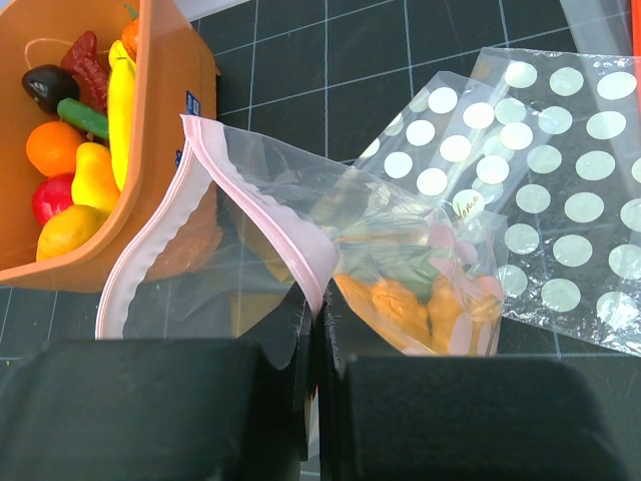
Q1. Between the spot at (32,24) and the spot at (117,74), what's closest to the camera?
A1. The spot at (117,74).

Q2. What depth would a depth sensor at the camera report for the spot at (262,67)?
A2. Around 536 mm.

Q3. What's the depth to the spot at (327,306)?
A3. Around 109 mm.

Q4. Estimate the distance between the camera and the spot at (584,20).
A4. Around 395 mm.

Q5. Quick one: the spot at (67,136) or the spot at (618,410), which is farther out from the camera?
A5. The spot at (67,136).

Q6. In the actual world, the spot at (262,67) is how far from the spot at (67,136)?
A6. Around 266 mm.

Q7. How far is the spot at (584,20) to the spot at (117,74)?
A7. Around 492 mm.

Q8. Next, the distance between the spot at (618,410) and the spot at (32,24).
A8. Around 762 mm.

